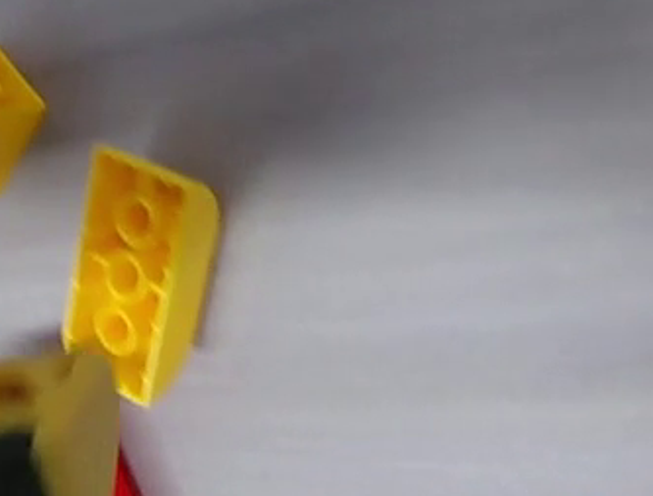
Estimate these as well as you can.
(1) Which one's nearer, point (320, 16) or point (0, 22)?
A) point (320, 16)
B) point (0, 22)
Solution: A)
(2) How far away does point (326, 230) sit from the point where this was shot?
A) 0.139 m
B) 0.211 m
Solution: B)
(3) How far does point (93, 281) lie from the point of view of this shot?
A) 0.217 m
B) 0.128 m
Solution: A)
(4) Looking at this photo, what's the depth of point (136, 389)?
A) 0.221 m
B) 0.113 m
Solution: A)
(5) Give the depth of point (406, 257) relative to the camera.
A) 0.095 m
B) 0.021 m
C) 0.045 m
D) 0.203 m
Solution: D)
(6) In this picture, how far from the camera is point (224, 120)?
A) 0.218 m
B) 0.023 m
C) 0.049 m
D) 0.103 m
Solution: A)
